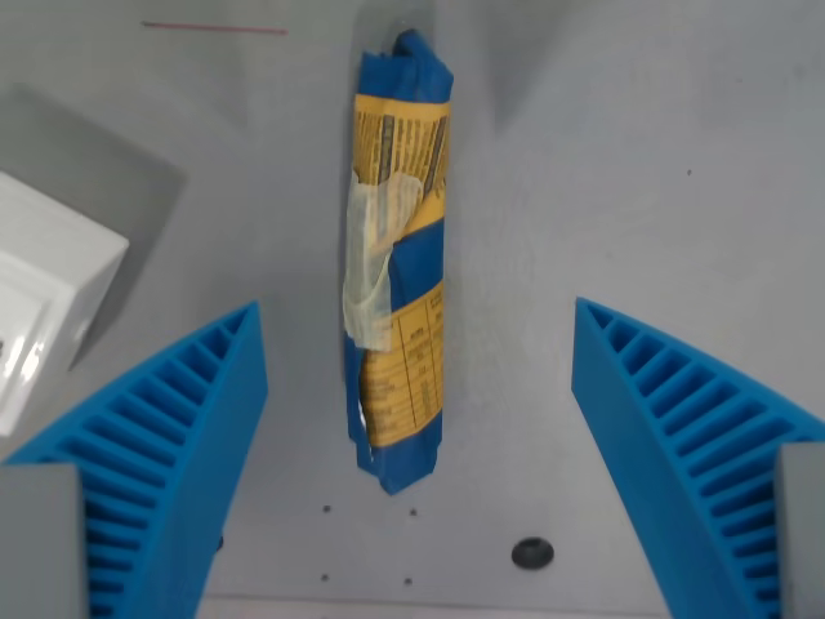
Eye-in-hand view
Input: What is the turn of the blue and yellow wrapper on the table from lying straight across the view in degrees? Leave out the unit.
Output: 90
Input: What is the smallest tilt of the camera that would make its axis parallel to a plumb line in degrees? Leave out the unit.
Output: 24
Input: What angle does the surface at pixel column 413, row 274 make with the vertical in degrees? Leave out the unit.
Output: 42
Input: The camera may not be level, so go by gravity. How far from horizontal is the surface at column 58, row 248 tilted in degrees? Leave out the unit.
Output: 89
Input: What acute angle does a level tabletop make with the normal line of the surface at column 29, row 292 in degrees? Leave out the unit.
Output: 72
